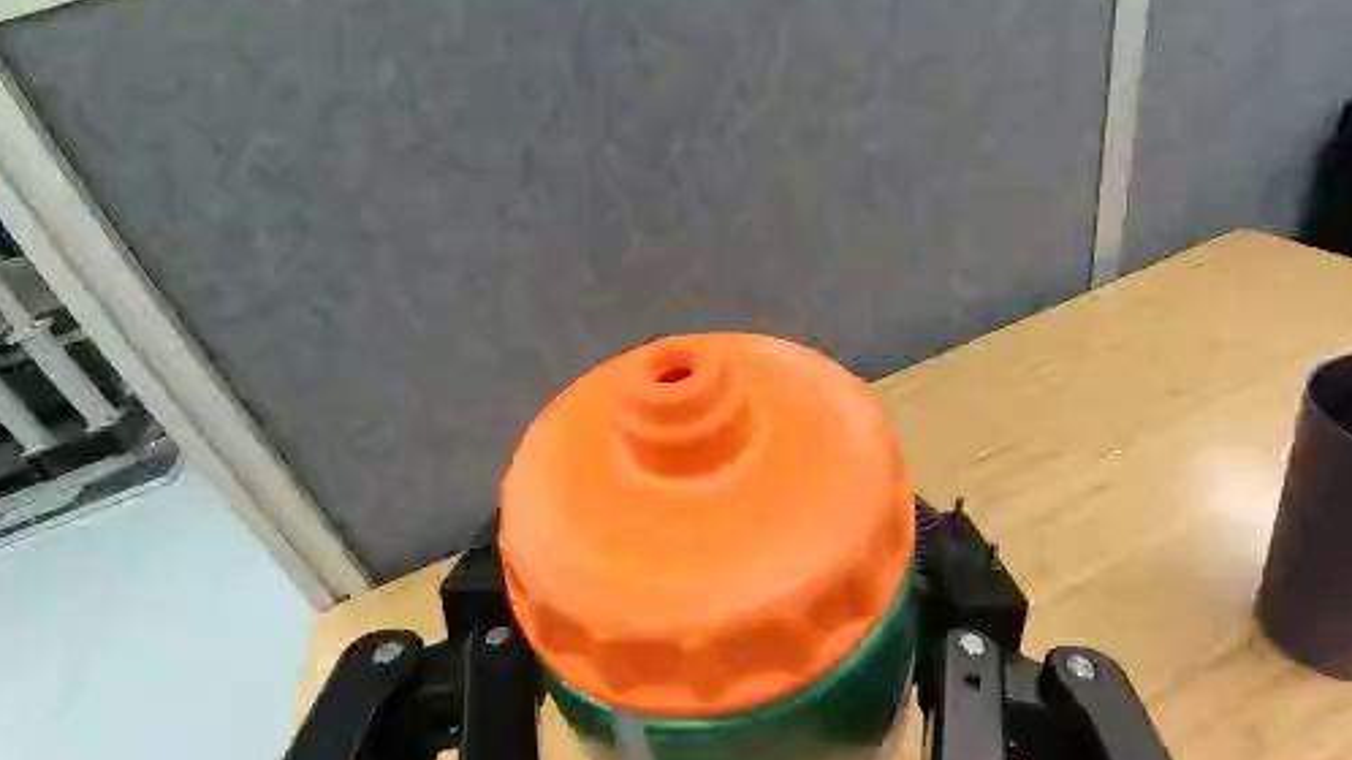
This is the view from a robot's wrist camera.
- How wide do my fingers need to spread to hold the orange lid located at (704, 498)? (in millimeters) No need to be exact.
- Around 64 millimetres
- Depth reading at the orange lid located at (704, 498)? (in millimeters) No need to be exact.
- Around 92 millimetres
